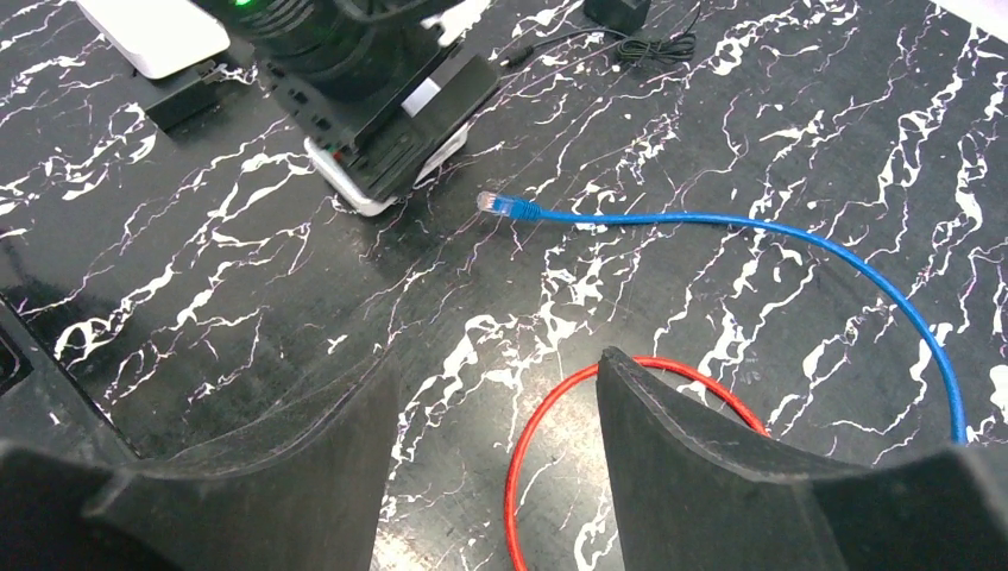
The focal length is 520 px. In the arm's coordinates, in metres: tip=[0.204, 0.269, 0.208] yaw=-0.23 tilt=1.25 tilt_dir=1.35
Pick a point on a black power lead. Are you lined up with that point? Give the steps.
Black power lead: at (673, 50)
Where the gripper would land if lowered vertically: (489, 429)
Offset right in the picture ≈ 0.149 m
Offset up in the picture ≈ 0.296 m
Picture right, in the arm's axes = (cos(yaw), sin(yaw)) = (cos(-0.23), sin(-0.23)) = (0.974, -0.228)
Picture up, in the arm's axes = (-sin(yaw), cos(yaw)) = (0.228, 0.974)
Move = offset right · picture right + offset up · picture up = 0.149 · (0.974, -0.228) + 0.296 · (0.228, 0.974) = (0.213, 0.254) m
New position = tip + move = (0.204, 0.269) + (0.213, 0.254) = (0.417, 0.523) m
Length of the move = √(0.213² + 0.254²) = 0.331 m
Lined up (within 0.02 m)? 0.331 ≥ 0.02, so no
